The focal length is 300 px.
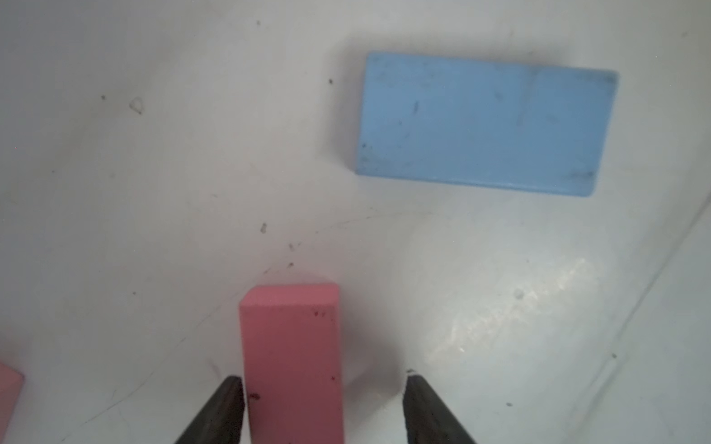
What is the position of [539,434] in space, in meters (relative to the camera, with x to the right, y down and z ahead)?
(0.060, 0.066, 0.108)

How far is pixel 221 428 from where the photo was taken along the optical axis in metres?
0.072

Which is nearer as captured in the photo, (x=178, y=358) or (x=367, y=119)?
(x=367, y=119)

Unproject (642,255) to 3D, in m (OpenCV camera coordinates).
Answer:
(0.083, 0.009, 0.098)

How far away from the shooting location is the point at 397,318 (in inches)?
3.94

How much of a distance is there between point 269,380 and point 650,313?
0.376ft

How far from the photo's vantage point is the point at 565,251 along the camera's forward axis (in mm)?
97

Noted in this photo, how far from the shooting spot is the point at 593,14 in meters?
0.087

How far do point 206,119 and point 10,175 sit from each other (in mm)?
68

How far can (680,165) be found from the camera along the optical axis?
0.308 ft

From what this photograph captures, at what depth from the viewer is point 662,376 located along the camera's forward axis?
0.105 m

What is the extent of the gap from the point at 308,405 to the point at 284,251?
0.042 metres

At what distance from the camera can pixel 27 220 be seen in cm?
9.0

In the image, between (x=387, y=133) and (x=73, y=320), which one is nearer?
(x=387, y=133)

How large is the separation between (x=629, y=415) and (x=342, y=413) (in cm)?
9.4

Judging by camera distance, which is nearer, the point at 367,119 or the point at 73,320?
the point at 367,119

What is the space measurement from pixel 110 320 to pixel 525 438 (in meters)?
0.146

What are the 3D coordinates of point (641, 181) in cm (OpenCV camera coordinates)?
(7.9, -1.1, 9.4)

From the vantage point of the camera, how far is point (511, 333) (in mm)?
102

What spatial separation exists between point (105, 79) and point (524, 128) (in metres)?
0.118

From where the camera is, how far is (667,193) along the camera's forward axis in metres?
0.095
